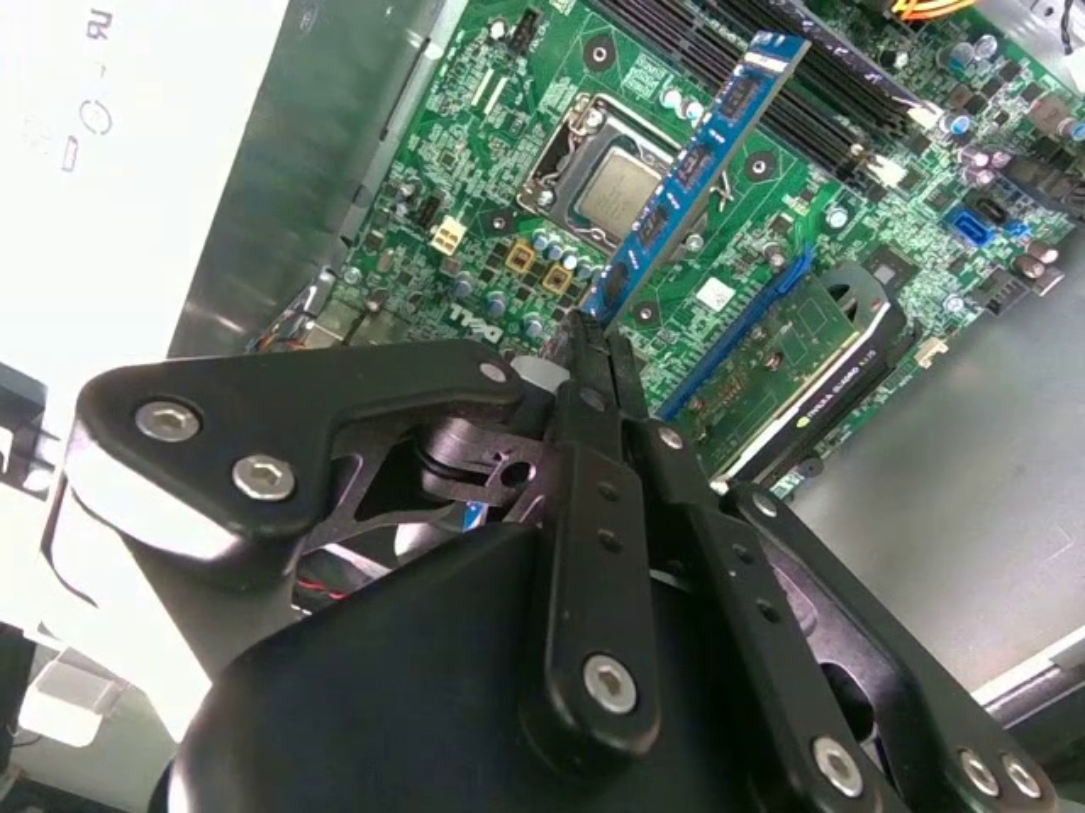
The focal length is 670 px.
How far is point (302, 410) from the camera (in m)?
0.086
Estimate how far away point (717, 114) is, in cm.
17.5
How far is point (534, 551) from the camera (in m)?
0.088
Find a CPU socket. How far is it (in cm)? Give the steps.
Pixel: (597, 173)
Edges: (563, 227), (634, 114)
Size in pixels = √((634 − 563)² + (227 − 114)²) = 133 px
Real size ≈ 5.1 cm
Depth = focal length × real size / size in pixels = 670 × 5.1 / 133 = 25.7 cm
